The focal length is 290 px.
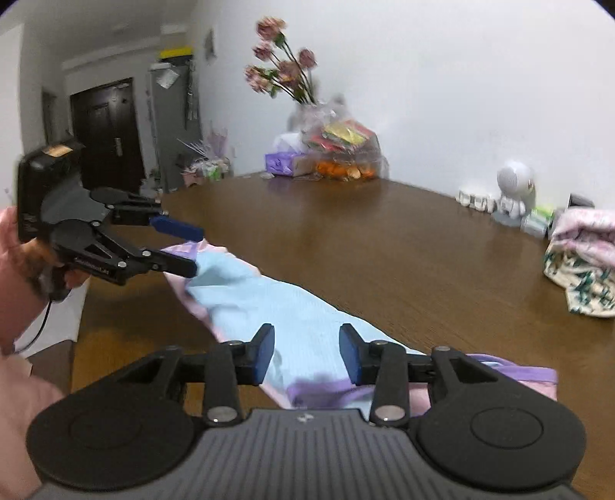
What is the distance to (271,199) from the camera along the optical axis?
696mm

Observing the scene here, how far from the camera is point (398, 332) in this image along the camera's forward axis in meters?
0.262

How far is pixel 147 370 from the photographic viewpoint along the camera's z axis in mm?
73

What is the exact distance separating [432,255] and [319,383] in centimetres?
27.2

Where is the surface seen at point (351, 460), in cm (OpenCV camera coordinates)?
(0.8, 3.5, 4.1)

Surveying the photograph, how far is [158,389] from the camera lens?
0.198ft

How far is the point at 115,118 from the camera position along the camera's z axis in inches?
127.45

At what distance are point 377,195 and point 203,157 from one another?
88.28 inches

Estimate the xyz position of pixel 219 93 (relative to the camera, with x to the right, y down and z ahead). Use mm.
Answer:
(-748, -1417, 2026)

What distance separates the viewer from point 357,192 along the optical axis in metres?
0.697

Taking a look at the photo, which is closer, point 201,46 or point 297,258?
point 297,258

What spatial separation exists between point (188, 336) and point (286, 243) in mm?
230

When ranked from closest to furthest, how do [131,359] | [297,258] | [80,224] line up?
[80,224]
[131,359]
[297,258]

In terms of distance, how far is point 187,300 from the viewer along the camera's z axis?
1.058 ft

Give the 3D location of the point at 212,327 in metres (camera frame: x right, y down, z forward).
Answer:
(-0.099, 0.067, 0.280)

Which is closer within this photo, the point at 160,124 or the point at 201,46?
the point at 201,46

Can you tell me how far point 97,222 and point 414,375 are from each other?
0.268m

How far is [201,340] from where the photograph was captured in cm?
26.6

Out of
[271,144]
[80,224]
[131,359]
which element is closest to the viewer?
[80,224]

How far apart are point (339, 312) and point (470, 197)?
492 mm

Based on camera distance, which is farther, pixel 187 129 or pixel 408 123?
pixel 187 129

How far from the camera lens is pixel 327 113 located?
0.793m

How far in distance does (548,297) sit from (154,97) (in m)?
3.418
